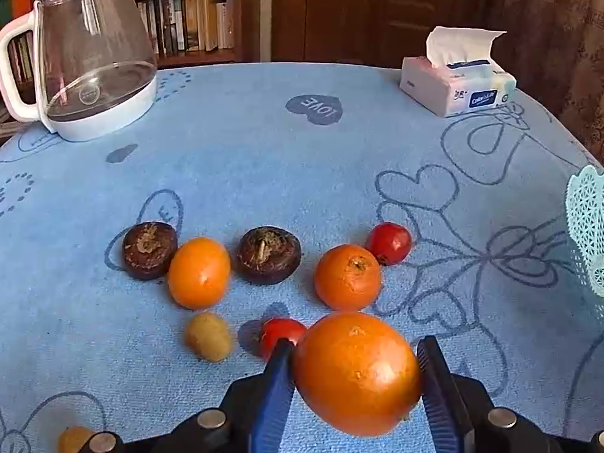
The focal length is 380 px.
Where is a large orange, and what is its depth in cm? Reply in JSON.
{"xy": [354, 370], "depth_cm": 9.8}
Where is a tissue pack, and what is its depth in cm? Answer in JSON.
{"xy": [457, 76], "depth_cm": 39.4}
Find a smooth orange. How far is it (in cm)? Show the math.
Location: (348, 270)
Endpoints: (314, 277), (381, 277)
Apparent size = 381 − 314 = 67 px
True size ≈ 3.8 cm
Depth = focal length × true size ÷ apparent size = 380 × 3.8 ÷ 67 = 21.6 cm
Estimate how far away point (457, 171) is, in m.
0.34
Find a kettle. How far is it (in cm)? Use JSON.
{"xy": [92, 57], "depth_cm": 29.1}
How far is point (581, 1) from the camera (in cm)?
71.6
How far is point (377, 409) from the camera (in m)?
0.10
